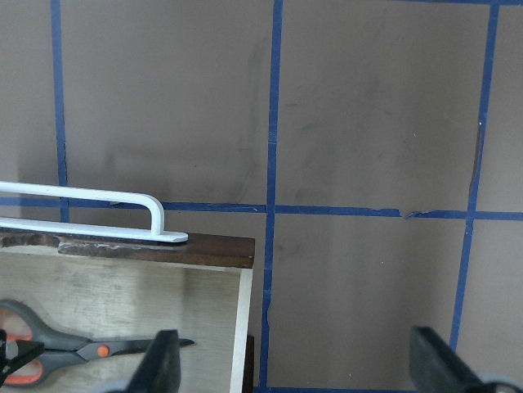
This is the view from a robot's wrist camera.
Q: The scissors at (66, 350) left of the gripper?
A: yep
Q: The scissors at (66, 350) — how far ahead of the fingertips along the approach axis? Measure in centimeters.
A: Close to 16.8 cm.
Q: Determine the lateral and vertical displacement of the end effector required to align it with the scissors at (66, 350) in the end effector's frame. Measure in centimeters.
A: It's 18.7 cm left and 9.4 cm down in the gripper's frame.
